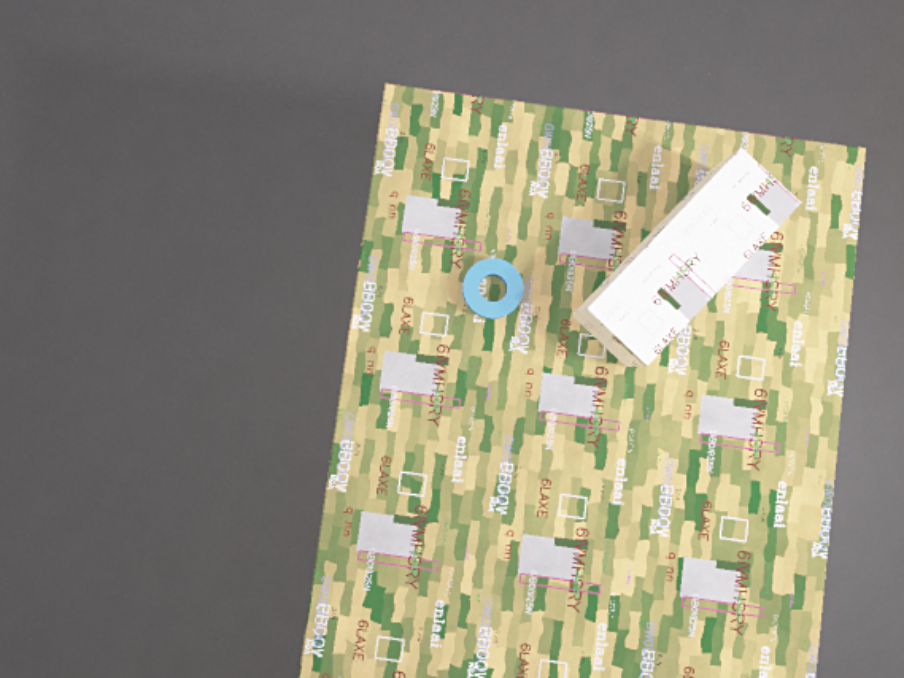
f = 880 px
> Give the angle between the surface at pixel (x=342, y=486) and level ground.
0°
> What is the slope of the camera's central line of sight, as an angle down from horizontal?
87°
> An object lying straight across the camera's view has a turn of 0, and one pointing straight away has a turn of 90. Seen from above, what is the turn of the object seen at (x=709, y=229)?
46°
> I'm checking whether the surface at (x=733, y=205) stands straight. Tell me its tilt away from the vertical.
90°
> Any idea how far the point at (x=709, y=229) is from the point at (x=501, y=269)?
22.8 cm
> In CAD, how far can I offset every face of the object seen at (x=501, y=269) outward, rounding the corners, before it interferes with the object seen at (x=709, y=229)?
6.2 cm
